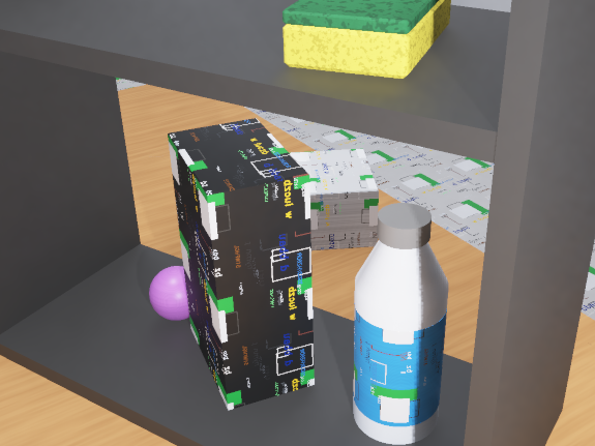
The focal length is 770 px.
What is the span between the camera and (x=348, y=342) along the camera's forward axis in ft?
1.87

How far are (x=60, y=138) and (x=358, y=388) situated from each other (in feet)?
0.97

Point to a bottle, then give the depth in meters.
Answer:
[399,329], 0.436 meters

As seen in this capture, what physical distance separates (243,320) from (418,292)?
0.378 ft

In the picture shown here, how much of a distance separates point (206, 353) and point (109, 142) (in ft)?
0.66

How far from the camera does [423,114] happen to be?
29.7 centimetres

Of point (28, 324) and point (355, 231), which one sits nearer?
point (28, 324)

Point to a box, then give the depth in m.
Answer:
(245,258), 0.459 m

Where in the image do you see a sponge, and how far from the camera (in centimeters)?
(367, 23), 32.4 centimeters

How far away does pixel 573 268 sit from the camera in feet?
1.36

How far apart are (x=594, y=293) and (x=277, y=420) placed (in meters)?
1.57

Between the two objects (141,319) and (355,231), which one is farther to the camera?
(355,231)

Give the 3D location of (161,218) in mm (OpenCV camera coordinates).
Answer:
(-133, -4, 763)

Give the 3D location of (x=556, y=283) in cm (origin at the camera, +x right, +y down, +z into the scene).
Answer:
(12.9, 3.0, 38.3)

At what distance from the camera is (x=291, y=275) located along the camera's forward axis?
1.569 feet

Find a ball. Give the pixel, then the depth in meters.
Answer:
(170, 294), 0.573 meters

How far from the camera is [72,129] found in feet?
1.96

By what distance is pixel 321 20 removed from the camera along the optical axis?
1.085 ft

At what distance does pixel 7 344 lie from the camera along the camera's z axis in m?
0.58

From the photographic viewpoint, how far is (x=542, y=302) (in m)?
0.37
